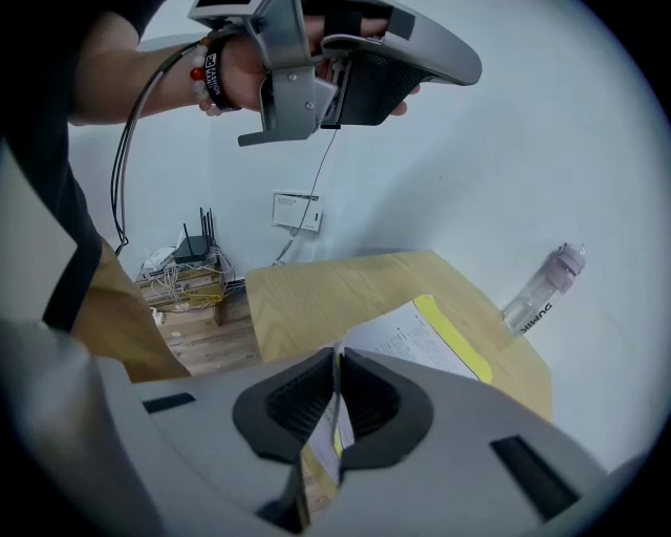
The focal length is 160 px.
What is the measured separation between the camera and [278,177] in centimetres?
79.8

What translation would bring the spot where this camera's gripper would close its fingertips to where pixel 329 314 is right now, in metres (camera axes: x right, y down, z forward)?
(-0.002, 0.012, 0.110)

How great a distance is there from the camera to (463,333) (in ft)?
0.830

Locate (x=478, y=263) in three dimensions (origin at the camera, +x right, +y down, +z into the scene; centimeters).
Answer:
(47.4, -1.4, 42.5)

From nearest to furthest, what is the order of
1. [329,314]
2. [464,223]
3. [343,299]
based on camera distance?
[329,314] → [343,299] → [464,223]

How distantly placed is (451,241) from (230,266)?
1247mm

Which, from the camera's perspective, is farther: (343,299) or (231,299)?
(231,299)

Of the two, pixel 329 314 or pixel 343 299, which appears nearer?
pixel 329 314

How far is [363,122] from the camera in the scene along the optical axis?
0.118 metres

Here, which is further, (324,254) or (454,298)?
(324,254)

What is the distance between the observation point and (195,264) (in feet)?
2.268

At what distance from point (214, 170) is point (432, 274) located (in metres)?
1.080

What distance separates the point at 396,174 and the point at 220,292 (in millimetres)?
1142

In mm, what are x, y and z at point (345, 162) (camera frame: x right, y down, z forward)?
(55, -646, 860)

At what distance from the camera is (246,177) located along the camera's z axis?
0.732m

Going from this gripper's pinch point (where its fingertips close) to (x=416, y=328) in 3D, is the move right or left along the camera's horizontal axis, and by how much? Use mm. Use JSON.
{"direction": "right", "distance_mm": 128}

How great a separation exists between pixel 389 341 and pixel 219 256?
1051 millimetres

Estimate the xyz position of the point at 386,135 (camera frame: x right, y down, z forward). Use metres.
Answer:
(0.240, -0.637, 0.614)

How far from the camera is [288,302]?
0.213 meters

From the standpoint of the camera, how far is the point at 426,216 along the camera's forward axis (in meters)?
0.561

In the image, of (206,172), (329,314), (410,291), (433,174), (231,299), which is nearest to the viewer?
(329,314)

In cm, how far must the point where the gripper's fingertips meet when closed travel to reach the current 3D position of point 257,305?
13.2

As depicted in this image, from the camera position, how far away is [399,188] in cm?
63.2

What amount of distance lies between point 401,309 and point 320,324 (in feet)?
0.432

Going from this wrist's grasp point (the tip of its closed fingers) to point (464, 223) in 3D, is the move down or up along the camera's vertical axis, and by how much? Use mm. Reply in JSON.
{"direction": "up", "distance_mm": 204}

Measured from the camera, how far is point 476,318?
30.0 cm

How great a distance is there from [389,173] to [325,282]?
0.666m
